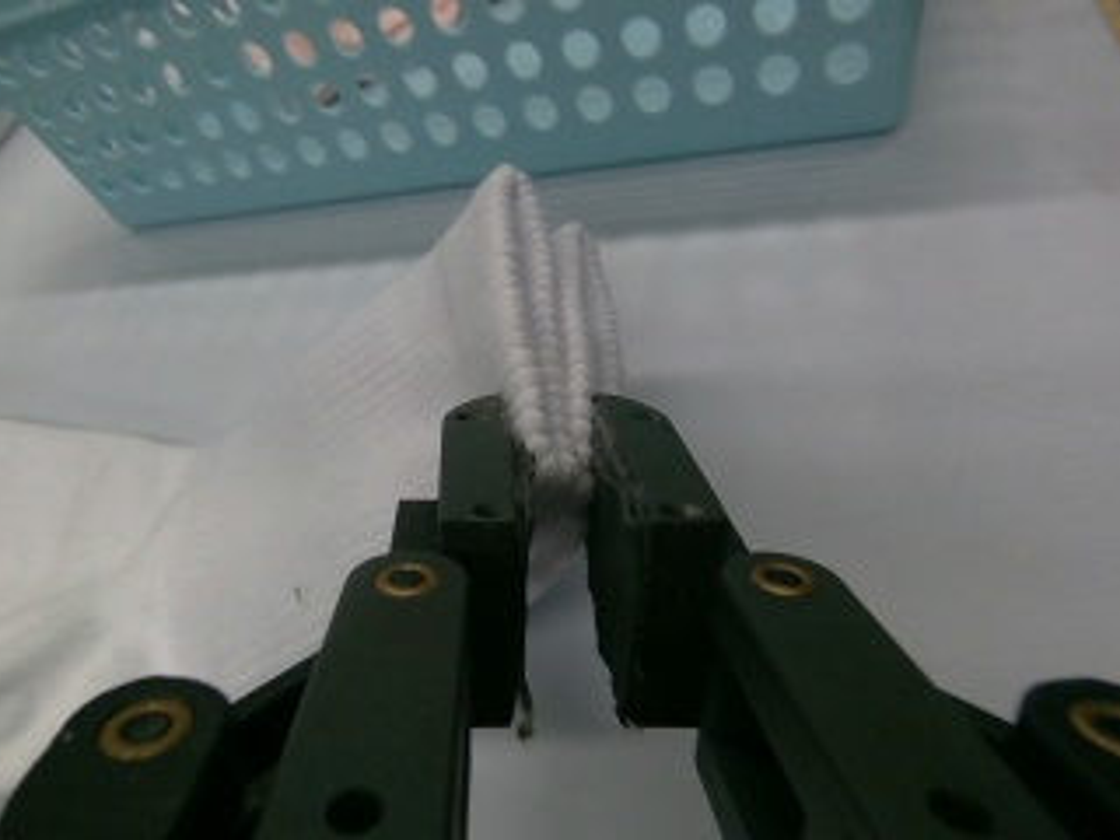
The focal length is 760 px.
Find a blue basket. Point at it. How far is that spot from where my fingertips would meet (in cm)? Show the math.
Where the fingertips would meet: at (547, 464), depth ≈ 11.2 cm
Blue basket: at (215, 106), depth ≈ 22.7 cm
Ahead = object depth − fingertip depth = 22.7 − 11.2 = 11.5 cm
Right of the fingertips ≈ -9.0 cm
Down from the fingertips ≈ -10.0 cm
Distance = √(ahead² + right² + down²) = √(11.5² + (-9.0)² + (-10.0)²) = 17.7 cm
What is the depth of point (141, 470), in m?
0.198
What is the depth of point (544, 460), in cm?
9.6
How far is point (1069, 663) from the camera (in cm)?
11.0
